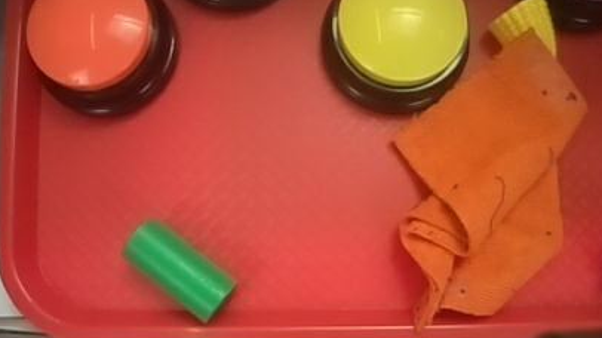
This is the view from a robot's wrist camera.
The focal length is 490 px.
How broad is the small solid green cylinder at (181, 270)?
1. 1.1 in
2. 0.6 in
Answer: 1.
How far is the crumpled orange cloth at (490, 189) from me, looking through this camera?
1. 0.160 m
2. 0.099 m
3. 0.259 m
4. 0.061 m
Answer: 3.
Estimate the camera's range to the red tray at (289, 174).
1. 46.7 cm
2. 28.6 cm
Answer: 2.
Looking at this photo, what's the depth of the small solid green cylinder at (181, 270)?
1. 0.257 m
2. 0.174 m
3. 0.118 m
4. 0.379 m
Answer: 1.
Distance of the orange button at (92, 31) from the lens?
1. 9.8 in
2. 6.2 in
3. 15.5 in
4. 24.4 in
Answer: 1.
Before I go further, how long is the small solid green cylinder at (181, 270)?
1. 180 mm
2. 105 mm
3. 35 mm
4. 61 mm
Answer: 4.
